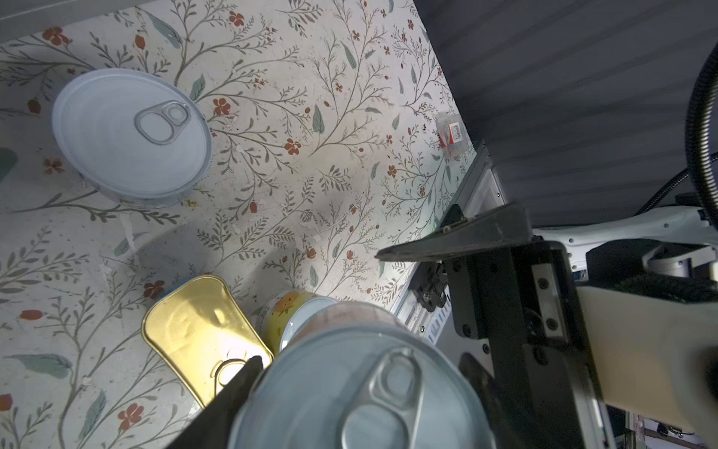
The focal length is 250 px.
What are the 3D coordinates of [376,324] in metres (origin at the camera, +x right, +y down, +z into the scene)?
(0.005, 0.028, 0.075)

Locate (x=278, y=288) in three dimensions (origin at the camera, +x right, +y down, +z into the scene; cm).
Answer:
(-8.7, 6.3, 26.8)

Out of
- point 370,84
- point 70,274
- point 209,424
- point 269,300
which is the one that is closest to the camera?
point 209,424

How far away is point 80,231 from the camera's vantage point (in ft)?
0.59

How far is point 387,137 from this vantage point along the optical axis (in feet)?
1.27

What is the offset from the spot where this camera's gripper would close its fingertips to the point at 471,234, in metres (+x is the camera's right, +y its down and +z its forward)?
(0.057, -0.046, 0.032)

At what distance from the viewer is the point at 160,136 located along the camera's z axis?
16.4 centimetres

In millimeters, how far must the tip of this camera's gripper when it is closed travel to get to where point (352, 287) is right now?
238

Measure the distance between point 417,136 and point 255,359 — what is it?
415 mm

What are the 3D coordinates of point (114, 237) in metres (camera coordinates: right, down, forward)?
(-0.185, 0.009, 0.191)

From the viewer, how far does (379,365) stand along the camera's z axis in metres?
0.07

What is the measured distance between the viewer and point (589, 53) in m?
0.41

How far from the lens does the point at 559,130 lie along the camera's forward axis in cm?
50.5

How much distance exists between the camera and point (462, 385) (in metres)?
0.07

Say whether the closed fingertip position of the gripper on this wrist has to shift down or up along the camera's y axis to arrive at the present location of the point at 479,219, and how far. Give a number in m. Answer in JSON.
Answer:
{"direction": "up", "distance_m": 0.053}

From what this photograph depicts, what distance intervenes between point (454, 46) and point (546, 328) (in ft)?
1.81

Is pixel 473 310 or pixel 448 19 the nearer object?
pixel 473 310

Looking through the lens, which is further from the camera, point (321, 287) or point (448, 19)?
point (448, 19)

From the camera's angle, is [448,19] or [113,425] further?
[448,19]

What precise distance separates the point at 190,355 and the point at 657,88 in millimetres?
690

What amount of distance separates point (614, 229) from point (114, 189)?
19.82 inches

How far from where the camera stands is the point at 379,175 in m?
0.37

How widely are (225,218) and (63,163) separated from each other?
0.353 ft

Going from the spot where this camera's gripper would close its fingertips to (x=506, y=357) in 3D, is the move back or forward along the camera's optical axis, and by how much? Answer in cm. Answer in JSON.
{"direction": "forward", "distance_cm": 5.4}

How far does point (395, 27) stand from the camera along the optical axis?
1.353 feet

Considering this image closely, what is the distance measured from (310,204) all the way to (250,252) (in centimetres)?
8.4

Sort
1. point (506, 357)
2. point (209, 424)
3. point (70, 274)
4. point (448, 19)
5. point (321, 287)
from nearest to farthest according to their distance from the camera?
point (209, 424) → point (506, 357) → point (70, 274) → point (321, 287) → point (448, 19)
